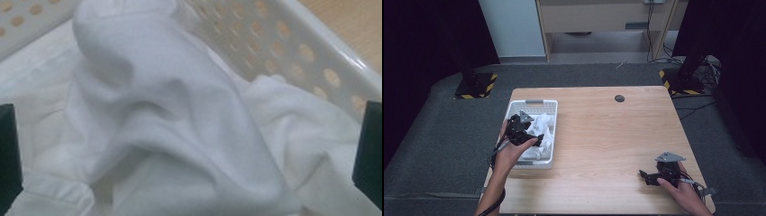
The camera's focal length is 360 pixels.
Operator: Is the white cloth located at (173, 121) or is the surface at (55, 25) the farther one from the camera?
Robot: The surface at (55, 25)
Operator: how about the surface at (186, 85), is it farther than 30 cm from the camera
Robot: No
Operator: what's the real distance the surface at (220, 130) to the surface at (186, 85)
Robot: 2.0 cm
Operator: Please compute the straight-line distance between the surface at (143, 211) and the white cloth located at (173, 121).
Robot: 3.5 cm
Operator: Where along the depth axis is the surface at (300, 52), counting from the camera?
Robot: 16.4 cm
Operator: What depth would a depth sensor at the camera report for the surface at (143, 211)?
Robot: 13.1 cm
